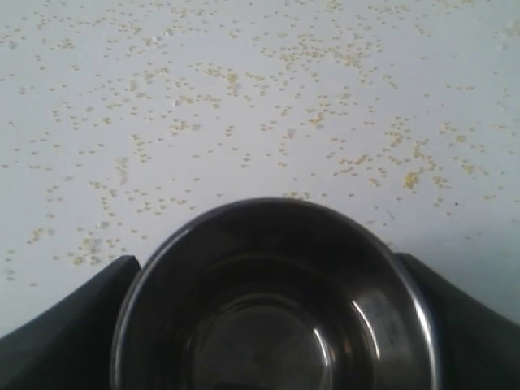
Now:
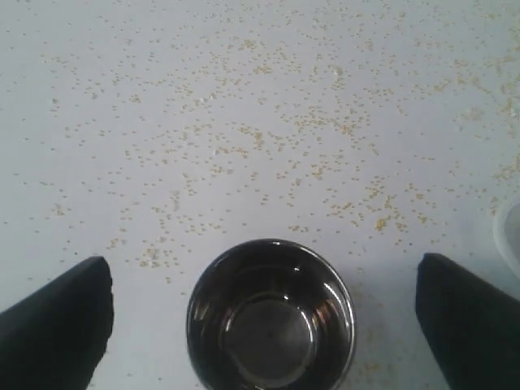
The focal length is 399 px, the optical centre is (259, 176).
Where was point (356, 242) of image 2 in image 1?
[378, 207]
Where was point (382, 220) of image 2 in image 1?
[412, 175]
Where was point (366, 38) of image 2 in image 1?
out of view
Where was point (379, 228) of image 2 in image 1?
[409, 186]
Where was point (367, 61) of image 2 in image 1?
out of view
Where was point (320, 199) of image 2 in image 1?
[323, 153]
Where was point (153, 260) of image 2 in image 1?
[93, 254]
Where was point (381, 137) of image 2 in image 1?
[399, 66]
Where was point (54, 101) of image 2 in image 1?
out of view
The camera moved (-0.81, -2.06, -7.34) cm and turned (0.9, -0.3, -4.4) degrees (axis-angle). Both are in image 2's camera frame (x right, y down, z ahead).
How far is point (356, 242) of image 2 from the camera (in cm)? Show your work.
In image 1: (378, 207)
Lens distortion: small
With the camera's turn undone = (378, 207) rotated by (-0.9, 0.3, 4.4) degrees = (377, 223)
Disparity in x = 377 - 356 = 21 px
Pixels from centre = 377 - 259 = 118 px
Depth = (focal length * move right - pixels from centre * move ahead) / disparity = (399 * (-0.81) - 118 * (-7.34)) / 21 = (-323.19 - (-866.12)) / 21 = 542.93 / 21 = 25.9 cm
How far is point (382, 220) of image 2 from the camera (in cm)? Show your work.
In image 1: (412, 175)
Lens distortion: small
With the camera's turn undone = (412, 175) rotated by (-0.9, 0.3, 4.4) degrees = (414, 193)
Disparity in x = 414 - 382 = 32 px
Pixels from centre = 414 - 259 = 155 px
Depth = (focal length * move right - pixels from centre * move ahead) / disparity = (399 * (-0.81) - 155 * (-7.34)) / 32 = (-323.19 - (-1137.7)) / 32 = 814.51 / 32 = 25.5 cm
